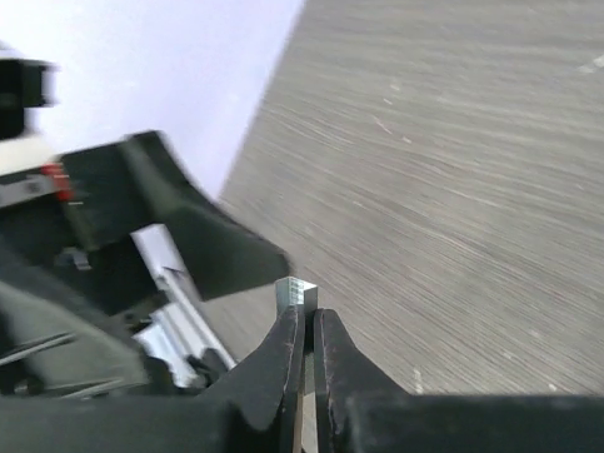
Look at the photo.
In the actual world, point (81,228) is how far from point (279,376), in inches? 7.5 in
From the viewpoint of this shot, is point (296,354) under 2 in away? no
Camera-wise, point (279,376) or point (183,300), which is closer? point (279,376)
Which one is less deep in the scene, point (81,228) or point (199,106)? point (81,228)
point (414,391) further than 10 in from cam yes
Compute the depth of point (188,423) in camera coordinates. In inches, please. 1.4 in
